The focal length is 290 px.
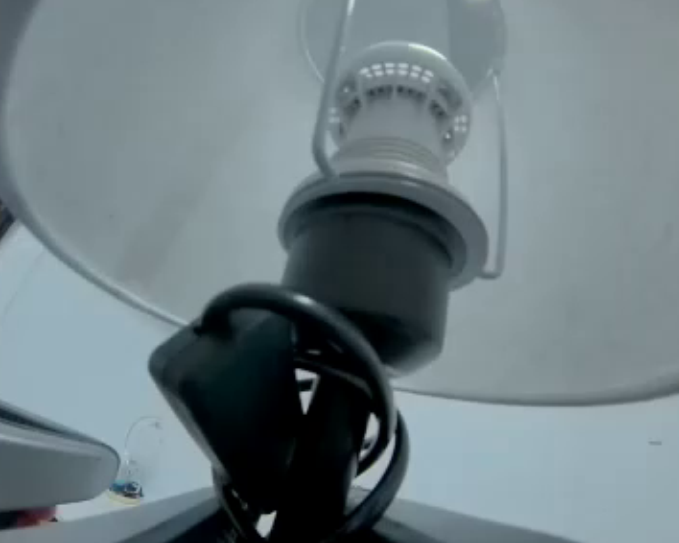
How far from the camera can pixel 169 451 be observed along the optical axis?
106.4 centimetres

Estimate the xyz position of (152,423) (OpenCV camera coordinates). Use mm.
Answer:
(-882, 696, 1060)

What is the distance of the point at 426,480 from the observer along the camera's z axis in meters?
0.891

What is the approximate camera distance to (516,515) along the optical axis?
762 millimetres

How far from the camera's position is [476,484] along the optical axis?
2.812 ft

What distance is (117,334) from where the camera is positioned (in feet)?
3.426

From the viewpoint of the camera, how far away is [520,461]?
88.3 cm

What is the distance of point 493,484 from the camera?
848 mm

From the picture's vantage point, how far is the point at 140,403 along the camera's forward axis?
1052mm

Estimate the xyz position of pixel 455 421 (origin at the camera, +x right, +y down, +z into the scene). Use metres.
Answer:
(0.473, 0.553, 1.017)

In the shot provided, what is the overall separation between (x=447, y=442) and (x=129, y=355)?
56.19 inches

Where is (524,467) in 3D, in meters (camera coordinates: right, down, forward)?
(0.734, 0.673, 0.867)

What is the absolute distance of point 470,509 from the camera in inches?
31.66
